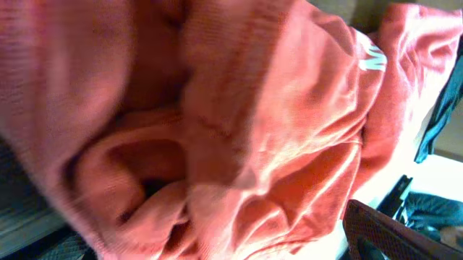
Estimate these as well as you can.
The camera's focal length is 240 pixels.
Vertical misalignment, gripper frame, to the cloth at <206, 115>: how much and which way? A rough figure will do.
=> up 42 millimeters
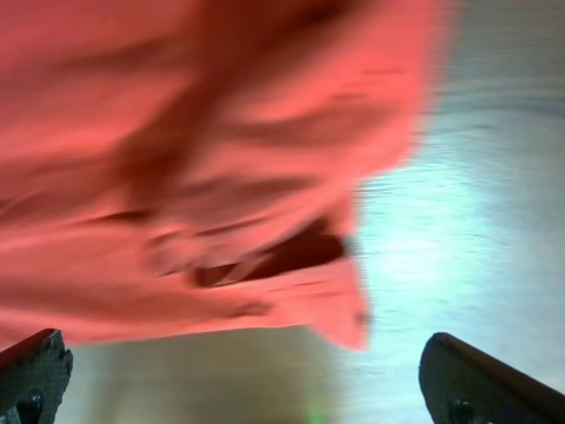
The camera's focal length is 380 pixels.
Vertical misalignment, gripper frame, to the red fabric at <18, 83>: how much and which way? A rough figure will do.
=> up 53 millimeters
